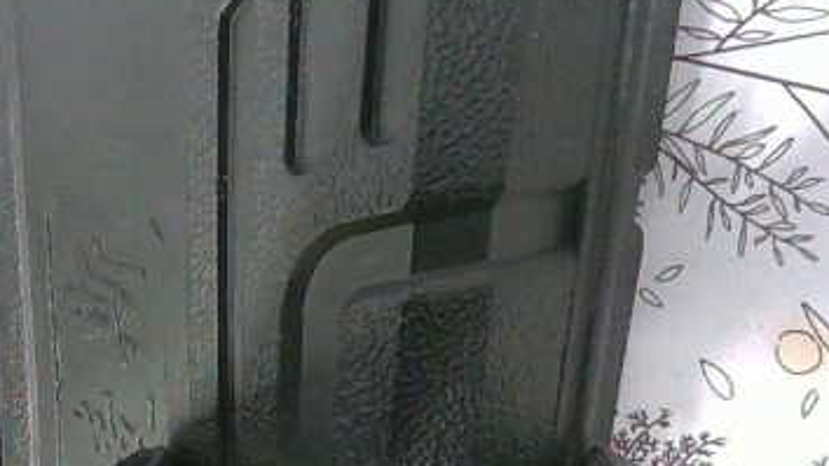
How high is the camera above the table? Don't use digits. Fifteen centimetres.
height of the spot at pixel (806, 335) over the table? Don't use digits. Zero centimetres.
